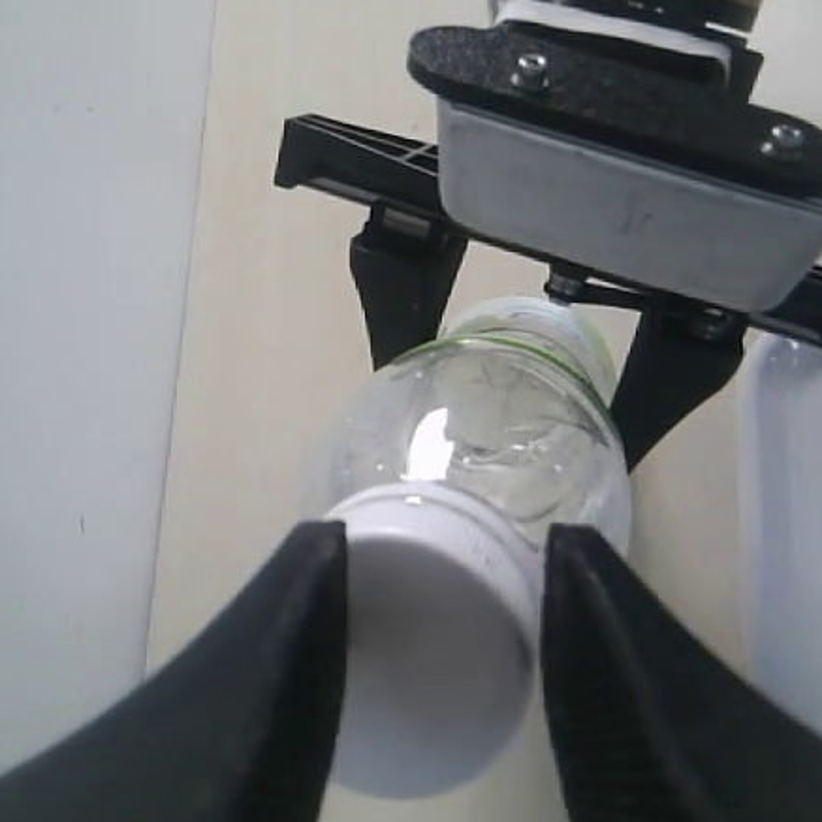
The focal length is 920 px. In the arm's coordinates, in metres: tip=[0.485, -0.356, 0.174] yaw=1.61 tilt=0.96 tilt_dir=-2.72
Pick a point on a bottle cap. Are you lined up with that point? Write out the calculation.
Bottle cap: at (420, 691)
Going straight down, the gripper lands at: (457, 592)
Offset right in the image: about -0.002 m
Offset up in the image: about -0.013 m
Image right, in the arm's axes = (cos(yaw), sin(yaw)) = (cos(1.61), sin(1.61)) = (-0.039, 0.999)
Image up, in the arm's axes = (-sin(yaw), cos(yaw)) = (-0.999, -0.039)
Move = offset right * image right + offset up * image up = -0.002 * (-0.039, 0.999) + (-0.013) * (-0.999, -0.039) = (0.013, -0.001) m
Goal = tip + move = (0.485, -0.356) + (0.013, -0.001) = (0.498, -0.357) m
Length of the move = sqrt(0.013^2 + (-0.001)^2) = 0.013 m
Lined up (within 0.02 m)? 0.013 < 0.02, so yes
